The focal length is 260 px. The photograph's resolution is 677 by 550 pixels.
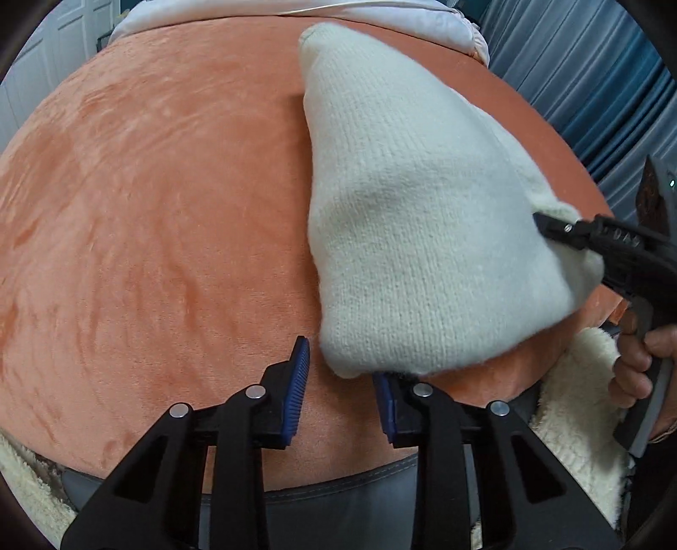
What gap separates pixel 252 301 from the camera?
0.415 ft

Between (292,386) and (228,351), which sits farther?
(228,351)

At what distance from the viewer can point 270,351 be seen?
0.117 meters

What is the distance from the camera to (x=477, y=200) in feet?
0.292

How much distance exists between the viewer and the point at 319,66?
12.3 cm

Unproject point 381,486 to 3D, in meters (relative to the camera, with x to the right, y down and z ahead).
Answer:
(0.022, 0.109, 0.101)

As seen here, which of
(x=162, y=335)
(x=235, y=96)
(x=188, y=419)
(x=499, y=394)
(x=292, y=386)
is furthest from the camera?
(x=235, y=96)

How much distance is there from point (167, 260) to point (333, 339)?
0.339 feet

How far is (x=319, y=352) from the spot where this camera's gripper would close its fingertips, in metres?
0.011

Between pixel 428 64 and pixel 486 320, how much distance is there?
66.4 centimetres

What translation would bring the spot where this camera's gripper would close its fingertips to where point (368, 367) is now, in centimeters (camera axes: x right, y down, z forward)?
(1.1, -0.1, -4.0)

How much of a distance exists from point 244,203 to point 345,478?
0.167m

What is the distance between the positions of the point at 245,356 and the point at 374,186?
0.093 metres

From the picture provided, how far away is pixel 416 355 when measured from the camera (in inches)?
3.22

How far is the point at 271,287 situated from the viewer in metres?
0.133

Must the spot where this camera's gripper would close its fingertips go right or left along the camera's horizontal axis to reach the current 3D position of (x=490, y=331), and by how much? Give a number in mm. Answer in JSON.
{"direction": "right", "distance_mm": 57}

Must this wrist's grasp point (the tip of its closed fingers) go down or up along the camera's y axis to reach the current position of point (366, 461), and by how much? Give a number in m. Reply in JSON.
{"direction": "down", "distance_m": 0.058}

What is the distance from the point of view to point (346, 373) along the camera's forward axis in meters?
0.101

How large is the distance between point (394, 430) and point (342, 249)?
0.067 m

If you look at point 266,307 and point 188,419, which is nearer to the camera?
point 188,419

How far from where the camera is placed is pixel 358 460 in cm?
10.5

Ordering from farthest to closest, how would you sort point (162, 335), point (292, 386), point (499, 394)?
point (499, 394), point (162, 335), point (292, 386)

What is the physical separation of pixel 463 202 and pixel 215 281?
0.399ft

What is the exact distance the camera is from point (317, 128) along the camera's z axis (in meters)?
0.121

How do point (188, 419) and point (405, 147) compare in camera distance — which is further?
point (405, 147)

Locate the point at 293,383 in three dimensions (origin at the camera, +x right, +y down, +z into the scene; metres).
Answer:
(-0.016, 0.037, 0.083)

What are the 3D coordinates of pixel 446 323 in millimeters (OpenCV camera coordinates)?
(35, 16, 80)
